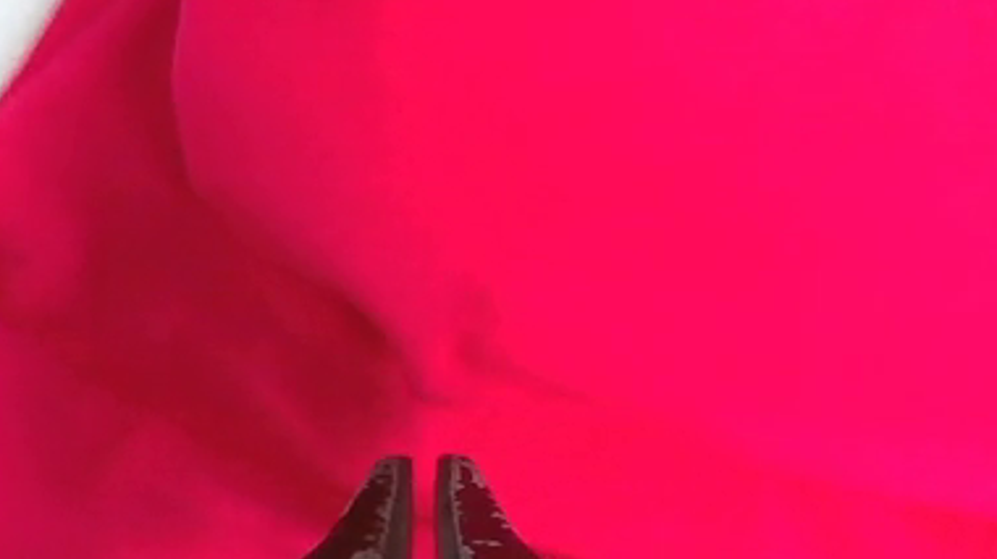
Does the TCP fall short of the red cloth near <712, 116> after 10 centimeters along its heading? nope
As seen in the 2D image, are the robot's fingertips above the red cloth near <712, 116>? Nope.
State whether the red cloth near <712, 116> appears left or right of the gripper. Going by the photo, right.
